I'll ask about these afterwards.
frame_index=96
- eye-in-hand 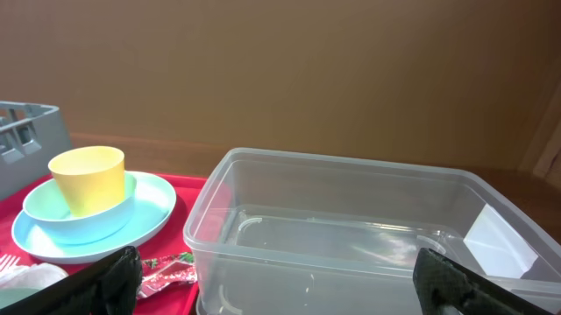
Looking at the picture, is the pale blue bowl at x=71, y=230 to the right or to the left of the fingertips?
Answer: Left.
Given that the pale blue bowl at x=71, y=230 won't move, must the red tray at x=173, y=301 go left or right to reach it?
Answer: Left.
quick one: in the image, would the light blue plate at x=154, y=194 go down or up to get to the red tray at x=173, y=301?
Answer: Down.
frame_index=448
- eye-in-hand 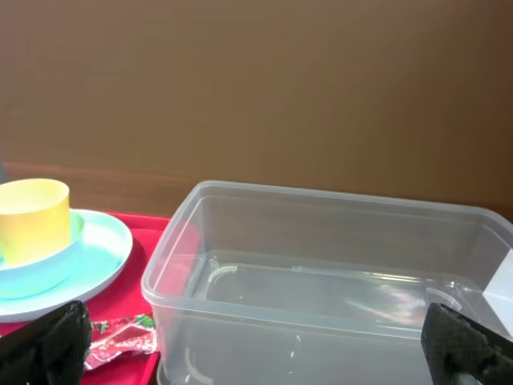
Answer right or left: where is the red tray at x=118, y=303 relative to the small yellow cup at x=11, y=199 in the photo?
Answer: Right.
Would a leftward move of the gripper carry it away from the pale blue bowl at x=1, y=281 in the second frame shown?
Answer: Nope.
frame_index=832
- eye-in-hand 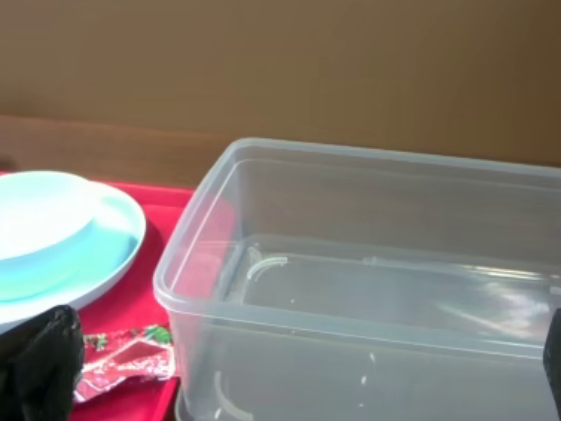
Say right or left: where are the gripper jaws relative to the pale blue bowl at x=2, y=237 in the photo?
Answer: Right.
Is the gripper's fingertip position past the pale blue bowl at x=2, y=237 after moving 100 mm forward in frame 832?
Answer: Nope.
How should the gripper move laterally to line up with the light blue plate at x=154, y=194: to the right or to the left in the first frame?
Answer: Left.
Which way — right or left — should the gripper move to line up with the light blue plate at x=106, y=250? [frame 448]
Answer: Left.
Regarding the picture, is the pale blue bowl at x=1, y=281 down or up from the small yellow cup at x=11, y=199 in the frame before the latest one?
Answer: Down.
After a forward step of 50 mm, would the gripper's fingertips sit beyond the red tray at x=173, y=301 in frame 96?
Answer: Nope.
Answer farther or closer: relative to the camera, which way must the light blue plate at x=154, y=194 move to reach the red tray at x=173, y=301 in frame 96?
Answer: Closer.
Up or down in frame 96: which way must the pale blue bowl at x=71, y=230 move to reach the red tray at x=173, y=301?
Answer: Down.
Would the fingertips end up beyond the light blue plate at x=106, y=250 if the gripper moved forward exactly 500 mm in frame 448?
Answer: Yep.
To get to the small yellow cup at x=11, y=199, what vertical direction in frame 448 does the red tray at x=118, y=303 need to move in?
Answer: Up.
